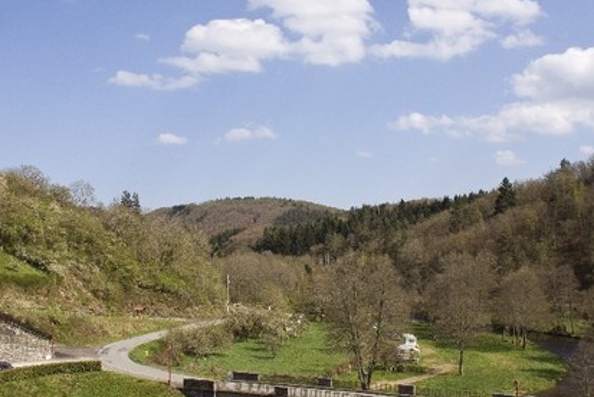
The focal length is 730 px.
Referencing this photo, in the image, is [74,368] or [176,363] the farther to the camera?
[176,363]

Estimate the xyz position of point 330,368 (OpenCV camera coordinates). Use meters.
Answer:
(3.19, 16.42, 69.90)

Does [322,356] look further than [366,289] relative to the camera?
Yes

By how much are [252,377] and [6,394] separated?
1773 cm

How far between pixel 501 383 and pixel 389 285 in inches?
520

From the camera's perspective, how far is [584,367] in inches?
2186

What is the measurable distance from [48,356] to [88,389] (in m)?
12.4

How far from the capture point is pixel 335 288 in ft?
206

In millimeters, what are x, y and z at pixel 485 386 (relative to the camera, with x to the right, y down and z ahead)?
(16143, 16095, 62199)

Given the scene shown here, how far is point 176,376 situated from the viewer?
58960mm

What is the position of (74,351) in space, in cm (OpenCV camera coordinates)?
(-2103, 1447, 6857)

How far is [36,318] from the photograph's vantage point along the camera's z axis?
236 ft

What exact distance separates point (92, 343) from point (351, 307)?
1184 inches

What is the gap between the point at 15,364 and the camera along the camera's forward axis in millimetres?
61011

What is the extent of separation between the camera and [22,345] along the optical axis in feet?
207

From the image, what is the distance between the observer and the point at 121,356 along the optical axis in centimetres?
6756

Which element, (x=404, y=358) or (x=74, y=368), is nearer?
(x=74, y=368)

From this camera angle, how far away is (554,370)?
233 feet

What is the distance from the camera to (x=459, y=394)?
49013 mm

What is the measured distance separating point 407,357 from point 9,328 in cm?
3755

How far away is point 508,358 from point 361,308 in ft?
81.3
